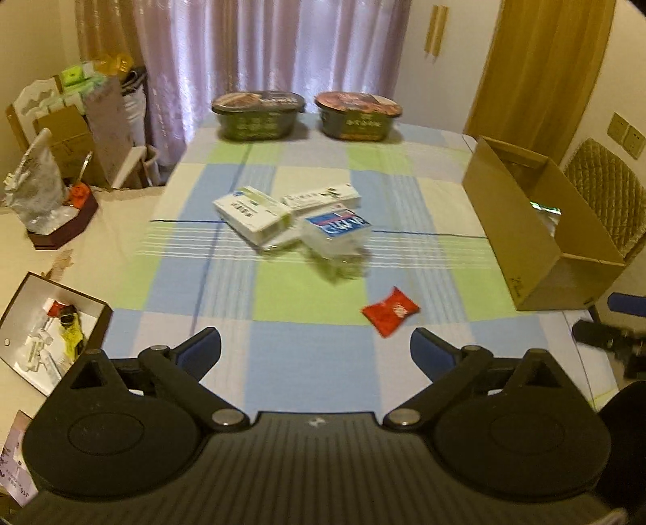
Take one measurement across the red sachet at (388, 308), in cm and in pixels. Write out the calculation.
Actual size ≈ 3.9 cm
Edge pixels: (382, 300), (401, 324)
Apparent size = √((401 − 382)² + (324 − 300)²) = 31 px
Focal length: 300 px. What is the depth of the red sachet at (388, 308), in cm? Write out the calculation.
Depth = focal length × actual size / apparent size = 300 × 3.9 / 31 = 37.7 cm
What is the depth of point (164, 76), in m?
1.269
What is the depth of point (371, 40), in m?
1.236
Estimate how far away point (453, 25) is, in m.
0.747
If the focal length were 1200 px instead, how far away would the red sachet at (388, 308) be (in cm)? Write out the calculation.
Depth = focal length × actual size / apparent size = 1200 × 3.9 / 31 = 151.0 cm
